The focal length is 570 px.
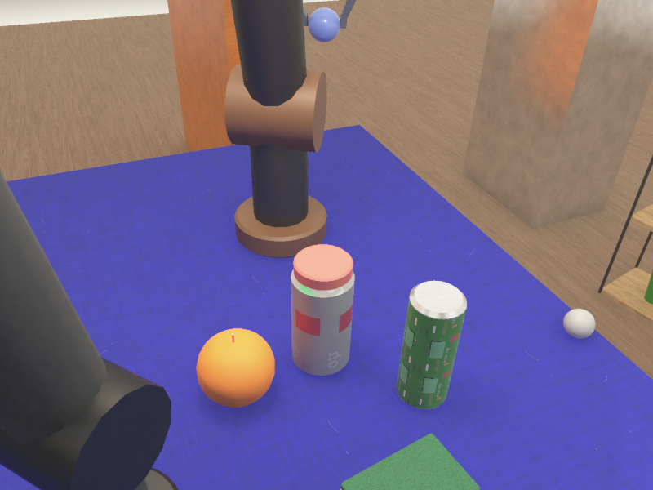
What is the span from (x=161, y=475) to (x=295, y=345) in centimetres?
18.7

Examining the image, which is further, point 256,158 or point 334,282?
point 256,158

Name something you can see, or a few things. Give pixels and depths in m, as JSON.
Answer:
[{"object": "jar", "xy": [322, 309], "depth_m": 0.555}, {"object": "ball", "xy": [323, 24], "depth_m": 0.968}, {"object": "can", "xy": [430, 343], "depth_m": 0.526}]

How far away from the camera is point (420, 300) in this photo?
520mm

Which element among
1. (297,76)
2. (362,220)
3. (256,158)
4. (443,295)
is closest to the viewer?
(443,295)

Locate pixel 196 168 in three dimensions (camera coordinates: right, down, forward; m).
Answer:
(-0.227, -0.133, 0.992)

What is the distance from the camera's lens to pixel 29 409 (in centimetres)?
30.3

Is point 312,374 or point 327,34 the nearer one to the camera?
point 312,374

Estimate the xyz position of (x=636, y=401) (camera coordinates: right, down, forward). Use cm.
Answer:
(32.8, 16.5, 60.1)

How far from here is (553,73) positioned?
6.018 ft

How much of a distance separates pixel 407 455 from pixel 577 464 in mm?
174

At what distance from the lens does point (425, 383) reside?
1.829 ft

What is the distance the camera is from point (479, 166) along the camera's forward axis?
7.519 feet

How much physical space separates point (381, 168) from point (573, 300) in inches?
41.40

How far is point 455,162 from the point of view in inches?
98.19

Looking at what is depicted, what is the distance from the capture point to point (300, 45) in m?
0.64

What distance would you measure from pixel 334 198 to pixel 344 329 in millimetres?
374

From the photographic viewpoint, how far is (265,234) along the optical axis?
0.77 m
